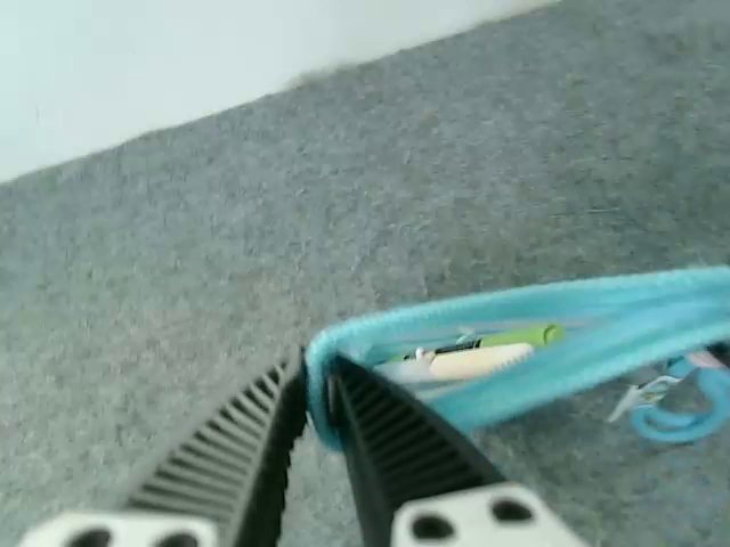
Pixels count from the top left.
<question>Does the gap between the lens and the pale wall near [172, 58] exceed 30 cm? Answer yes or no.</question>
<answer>Yes.</answer>
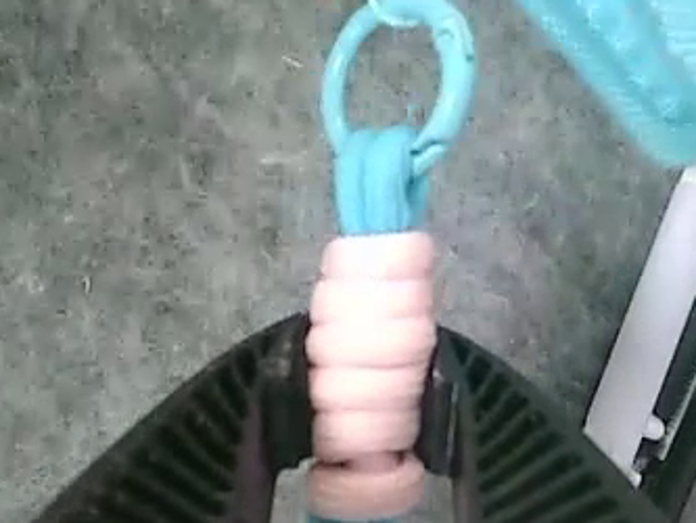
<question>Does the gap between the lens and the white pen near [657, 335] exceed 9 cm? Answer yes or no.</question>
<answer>Yes.</answer>
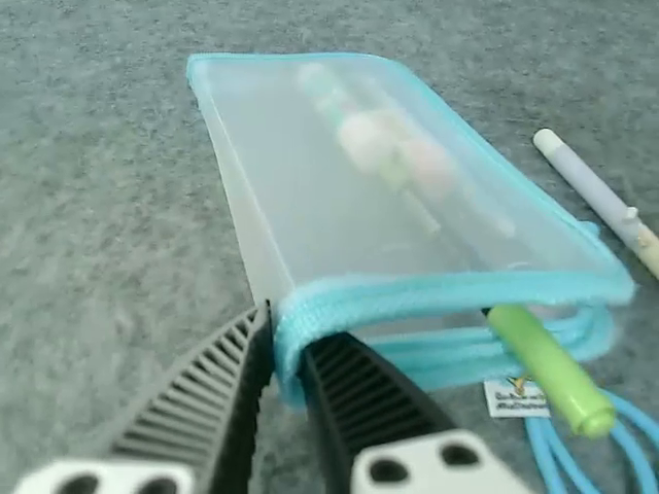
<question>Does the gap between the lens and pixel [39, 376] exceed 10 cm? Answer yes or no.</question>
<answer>Yes.</answer>
